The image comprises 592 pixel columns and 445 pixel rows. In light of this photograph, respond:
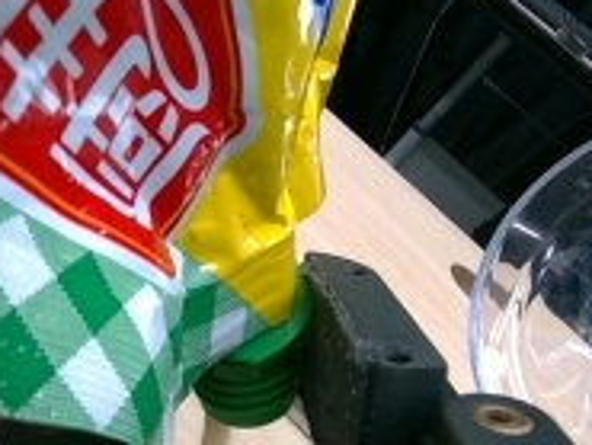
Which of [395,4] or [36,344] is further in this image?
[395,4]

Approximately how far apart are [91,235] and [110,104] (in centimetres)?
1.2

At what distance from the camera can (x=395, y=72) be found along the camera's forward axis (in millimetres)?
1973

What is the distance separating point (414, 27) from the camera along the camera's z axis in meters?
1.92

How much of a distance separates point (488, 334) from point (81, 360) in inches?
4.12

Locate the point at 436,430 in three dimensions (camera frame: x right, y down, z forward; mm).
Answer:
(15, 23, 78)

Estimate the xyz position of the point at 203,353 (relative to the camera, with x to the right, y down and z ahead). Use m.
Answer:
(-0.012, 0.017, 0.089)

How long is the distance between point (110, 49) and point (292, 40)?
0.84 inches

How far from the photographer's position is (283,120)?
0.08 meters

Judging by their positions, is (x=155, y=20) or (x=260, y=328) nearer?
(x=155, y=20)

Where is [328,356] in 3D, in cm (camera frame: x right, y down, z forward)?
(0.4, 1.8, 9.2)

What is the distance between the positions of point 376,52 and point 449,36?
0.643 ft

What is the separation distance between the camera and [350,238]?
442mm

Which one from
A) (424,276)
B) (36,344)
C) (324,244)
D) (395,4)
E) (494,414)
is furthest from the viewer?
(395,4)

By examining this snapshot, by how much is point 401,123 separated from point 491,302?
186.6 cm

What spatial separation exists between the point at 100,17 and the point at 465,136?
1.92 m

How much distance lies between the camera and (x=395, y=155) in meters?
1.79

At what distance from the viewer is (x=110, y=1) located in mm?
60

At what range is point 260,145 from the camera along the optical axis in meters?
0.08

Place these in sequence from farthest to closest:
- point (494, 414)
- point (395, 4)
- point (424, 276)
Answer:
point (395, 4), point (424, 276), point (494, 414)

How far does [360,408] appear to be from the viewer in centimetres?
8.0

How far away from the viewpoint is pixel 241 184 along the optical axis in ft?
0.27

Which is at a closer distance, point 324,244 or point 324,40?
point 324,40
